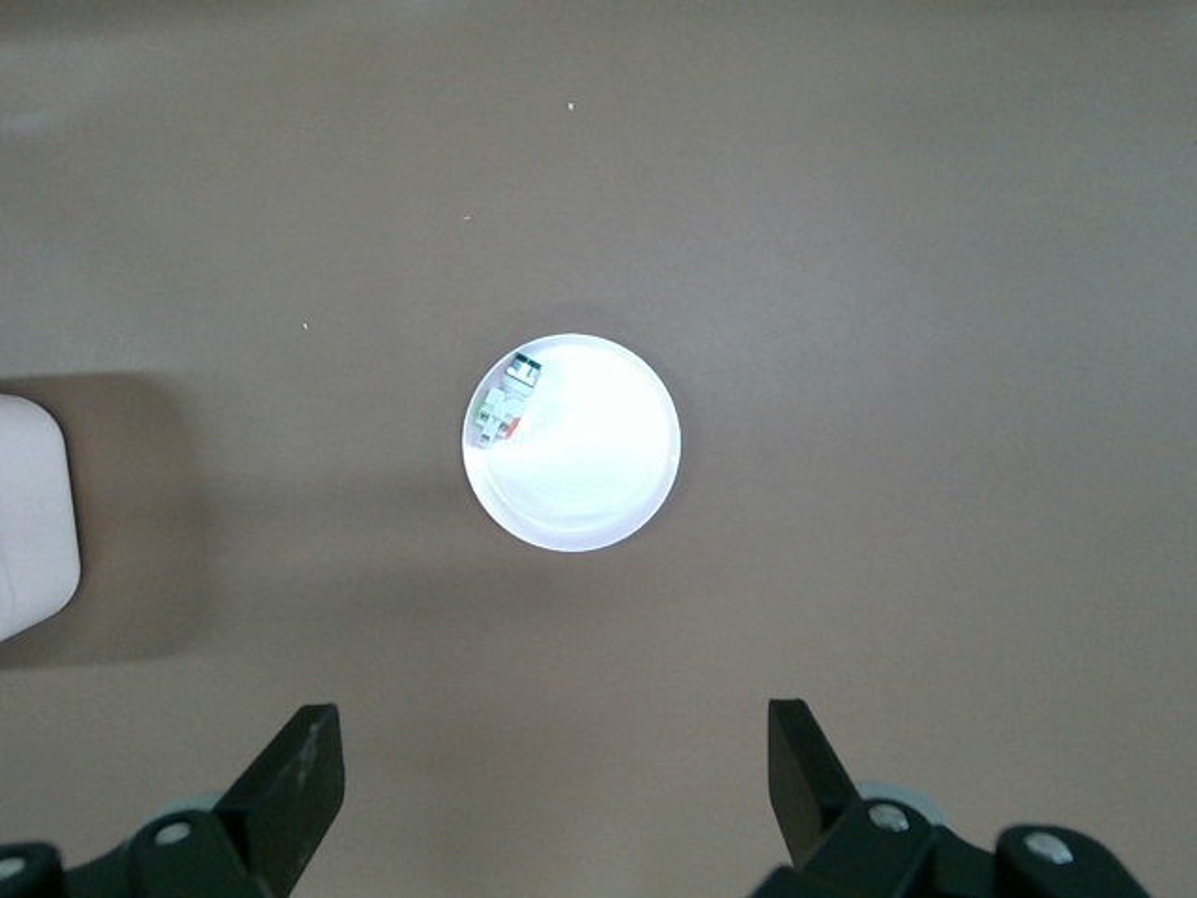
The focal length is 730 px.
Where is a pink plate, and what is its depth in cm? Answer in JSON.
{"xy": [599, 487], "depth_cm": 62.9}
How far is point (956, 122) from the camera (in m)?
0.608
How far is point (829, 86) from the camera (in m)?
0.607
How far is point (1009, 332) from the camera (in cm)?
62.1
